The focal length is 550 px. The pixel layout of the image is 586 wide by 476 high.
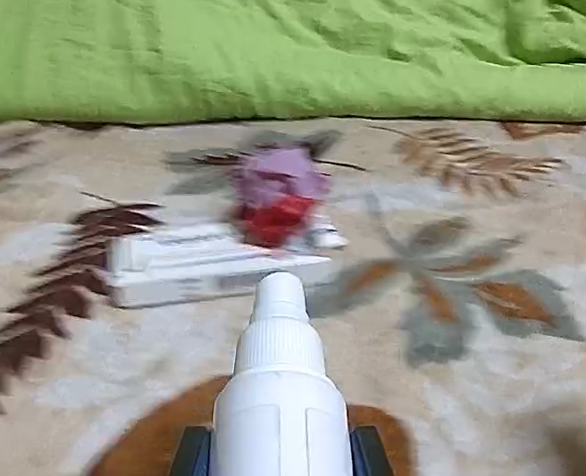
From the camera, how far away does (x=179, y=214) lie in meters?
0.354

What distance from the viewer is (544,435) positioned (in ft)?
0.646

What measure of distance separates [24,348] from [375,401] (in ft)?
0.538

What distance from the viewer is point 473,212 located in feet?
1.207

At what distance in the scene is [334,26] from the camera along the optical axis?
0.565m

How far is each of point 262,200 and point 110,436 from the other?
5.84 inches

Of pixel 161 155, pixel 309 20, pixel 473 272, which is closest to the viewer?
pixel 473 272

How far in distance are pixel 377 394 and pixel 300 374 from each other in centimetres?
12.0

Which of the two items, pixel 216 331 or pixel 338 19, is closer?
pixel 216 331

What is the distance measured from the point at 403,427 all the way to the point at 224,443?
12.1 centimetres

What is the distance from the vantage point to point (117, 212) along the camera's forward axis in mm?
353

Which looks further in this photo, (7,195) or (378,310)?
(7,195)

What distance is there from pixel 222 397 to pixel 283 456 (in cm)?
2.3

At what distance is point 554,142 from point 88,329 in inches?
18.28

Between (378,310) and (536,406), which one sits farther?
(378,310)

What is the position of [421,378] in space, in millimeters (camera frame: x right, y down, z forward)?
(56, 60, 228)

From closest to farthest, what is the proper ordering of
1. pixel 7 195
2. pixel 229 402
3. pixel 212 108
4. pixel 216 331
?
pixel 229 402 < pixel 216 331 < pixel 7 195 < pixel 212 108

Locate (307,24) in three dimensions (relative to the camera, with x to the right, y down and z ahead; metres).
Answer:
(0.016, -0.233, 0.566)

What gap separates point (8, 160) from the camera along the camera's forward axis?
1.404 feet

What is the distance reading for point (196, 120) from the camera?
0.513 m

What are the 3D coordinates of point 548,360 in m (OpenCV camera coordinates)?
(0.124, 0.056, 0.240)

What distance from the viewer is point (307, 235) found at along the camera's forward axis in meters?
0.300

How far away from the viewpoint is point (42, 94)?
1.576ft
